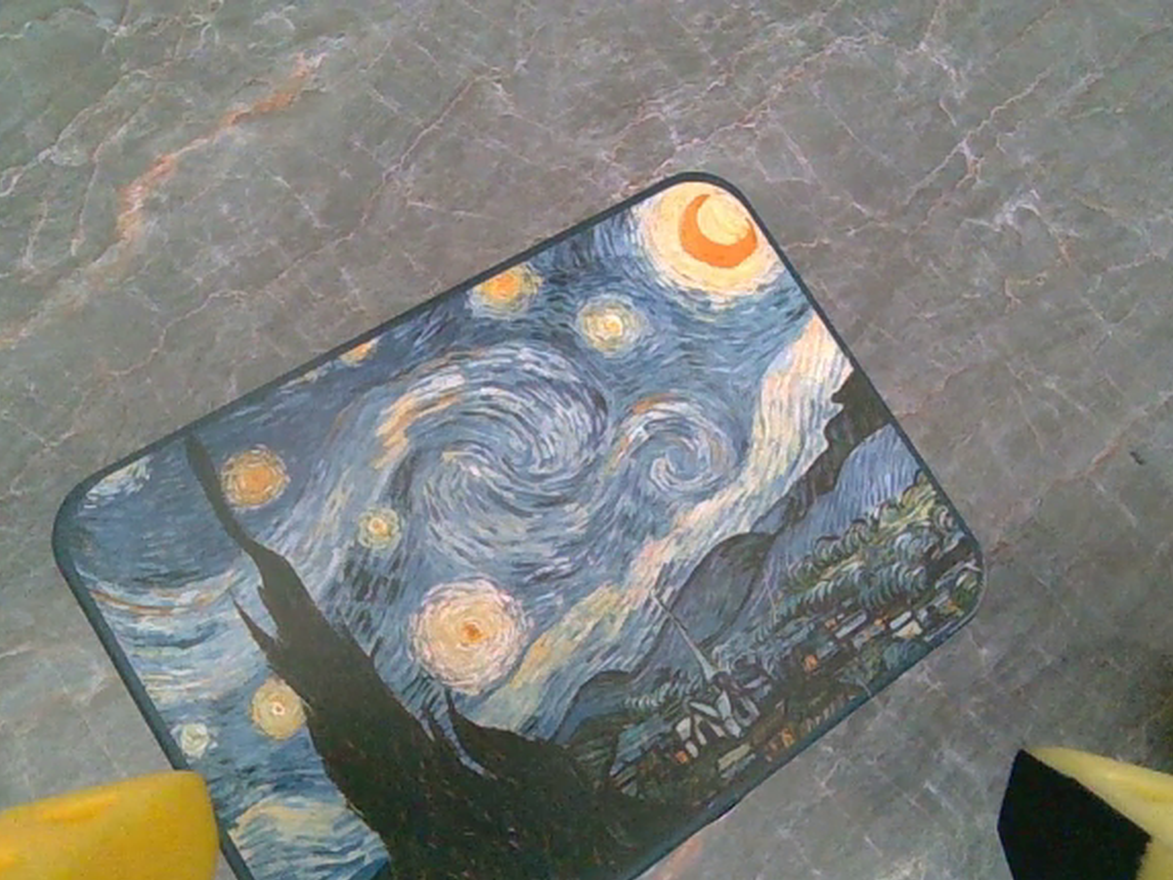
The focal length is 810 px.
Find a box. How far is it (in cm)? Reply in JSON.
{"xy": [523, 574], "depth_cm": 17.2}
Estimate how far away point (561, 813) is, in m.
0.164
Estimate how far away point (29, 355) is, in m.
0.235
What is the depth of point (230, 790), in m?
0.155
